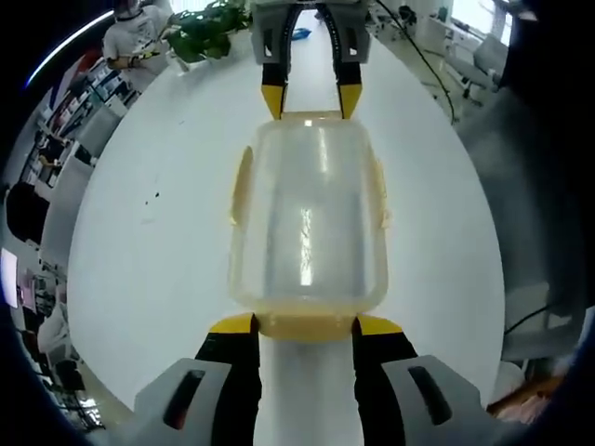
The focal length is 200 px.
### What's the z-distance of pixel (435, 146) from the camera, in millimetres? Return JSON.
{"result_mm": 266}

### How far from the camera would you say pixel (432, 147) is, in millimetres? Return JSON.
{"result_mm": 266}

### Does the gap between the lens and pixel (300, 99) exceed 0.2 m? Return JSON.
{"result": true}

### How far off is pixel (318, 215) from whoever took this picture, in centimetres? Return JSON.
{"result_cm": 20.6}

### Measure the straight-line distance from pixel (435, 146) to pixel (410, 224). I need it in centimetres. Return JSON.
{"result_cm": 16.6}

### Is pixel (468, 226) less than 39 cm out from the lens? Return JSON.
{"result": true}

